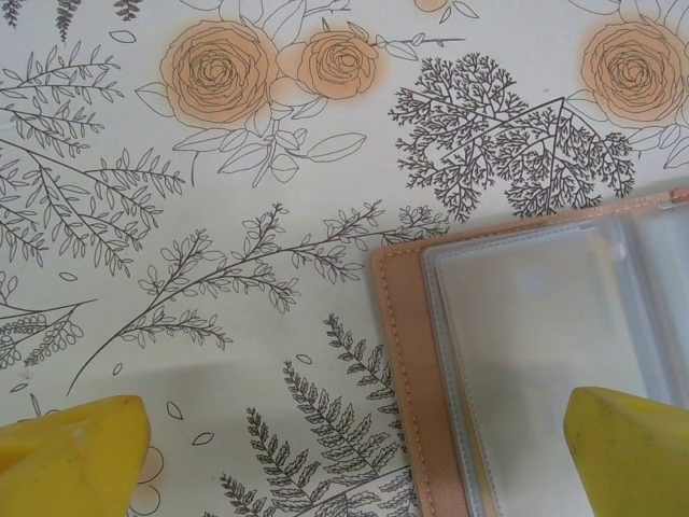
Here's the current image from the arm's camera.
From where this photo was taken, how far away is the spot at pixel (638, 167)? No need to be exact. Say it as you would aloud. fourteen centimetres
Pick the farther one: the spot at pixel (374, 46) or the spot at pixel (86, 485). the spot at pixel (374, 46)
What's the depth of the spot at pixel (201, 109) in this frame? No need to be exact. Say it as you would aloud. fourteen centimetres
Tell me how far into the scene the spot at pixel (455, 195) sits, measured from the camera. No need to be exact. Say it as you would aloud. fourteen centimetres
